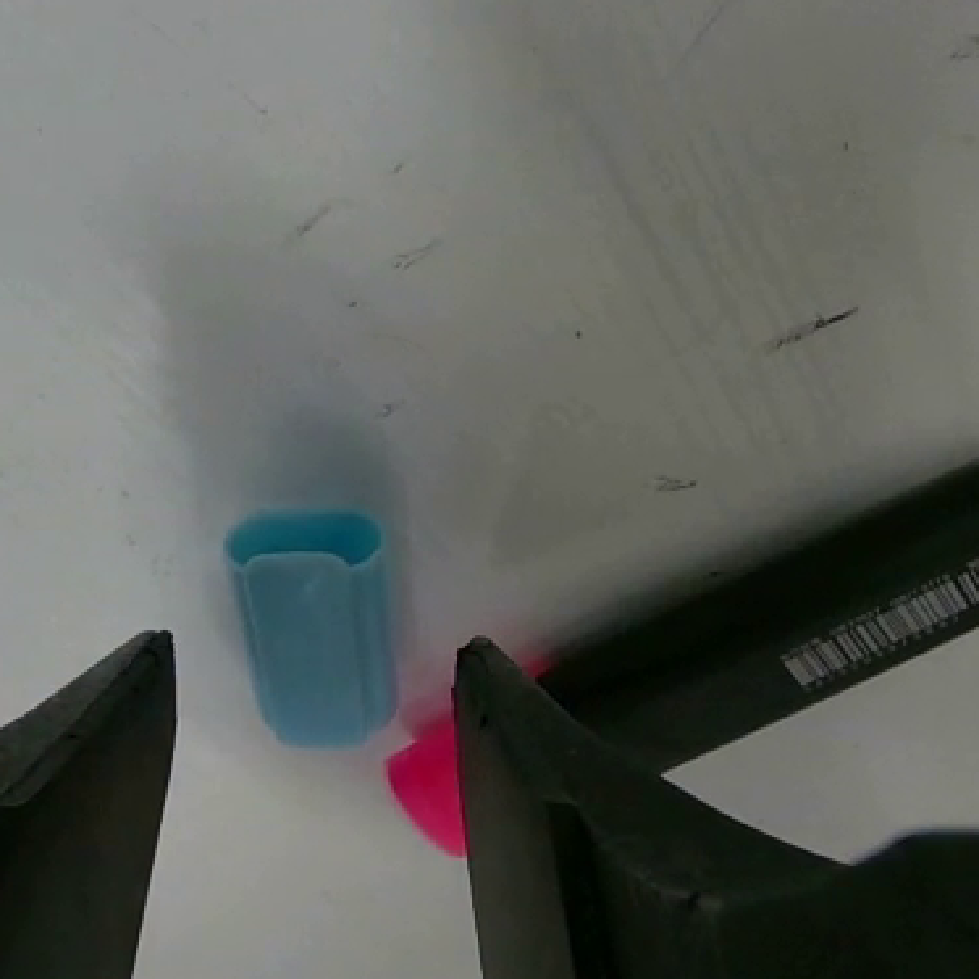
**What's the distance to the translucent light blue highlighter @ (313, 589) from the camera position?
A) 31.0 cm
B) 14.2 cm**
B

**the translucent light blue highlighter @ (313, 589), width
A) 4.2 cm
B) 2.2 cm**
B

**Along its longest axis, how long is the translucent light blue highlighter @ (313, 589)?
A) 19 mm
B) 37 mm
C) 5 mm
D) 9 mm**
B

